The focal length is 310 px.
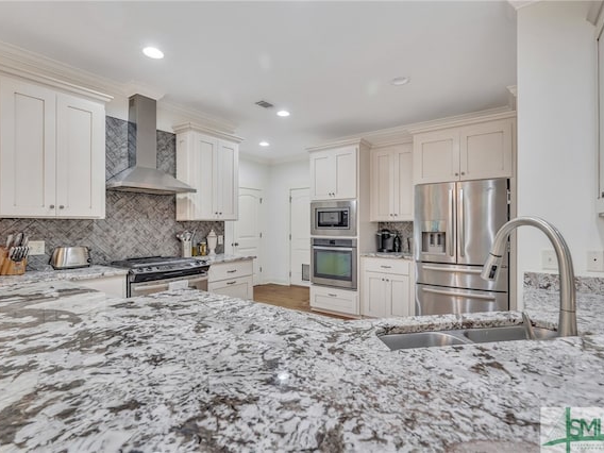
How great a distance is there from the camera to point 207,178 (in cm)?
374

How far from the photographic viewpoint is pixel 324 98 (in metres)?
3.42

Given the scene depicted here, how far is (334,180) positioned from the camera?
4466 mm

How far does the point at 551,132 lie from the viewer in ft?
5.63

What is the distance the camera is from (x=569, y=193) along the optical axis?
1.68m

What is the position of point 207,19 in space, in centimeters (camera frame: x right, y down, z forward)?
(-64, -141, 213)

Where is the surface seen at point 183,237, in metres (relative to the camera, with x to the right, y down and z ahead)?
(-1.40, 0.13, 3.70)

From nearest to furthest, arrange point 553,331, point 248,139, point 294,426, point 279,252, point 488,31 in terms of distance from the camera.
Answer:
point 294,426 < point 553,331 < point 488,31 < point 248,139 < point 279,252

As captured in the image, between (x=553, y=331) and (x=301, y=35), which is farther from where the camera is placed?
(x=301, y=35)

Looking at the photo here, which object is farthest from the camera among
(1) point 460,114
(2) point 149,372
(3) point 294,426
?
(1) point 460,114

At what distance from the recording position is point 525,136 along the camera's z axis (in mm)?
1780

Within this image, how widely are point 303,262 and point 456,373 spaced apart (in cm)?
561

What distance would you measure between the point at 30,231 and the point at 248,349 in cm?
279

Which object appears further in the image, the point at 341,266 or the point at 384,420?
the point at 341,266

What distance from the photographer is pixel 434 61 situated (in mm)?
2621

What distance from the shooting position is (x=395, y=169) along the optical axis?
14.3 feet

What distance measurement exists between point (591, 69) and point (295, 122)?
313 centimetres

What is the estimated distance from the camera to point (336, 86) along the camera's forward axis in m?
3.14

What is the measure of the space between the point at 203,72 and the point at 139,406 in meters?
2.95

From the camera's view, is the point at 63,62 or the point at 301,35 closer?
the point at 301,35

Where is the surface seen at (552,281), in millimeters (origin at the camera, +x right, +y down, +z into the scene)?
(1373, 300, 1667)

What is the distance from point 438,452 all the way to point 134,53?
315 centimetres

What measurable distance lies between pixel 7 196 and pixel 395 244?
4.14 meters
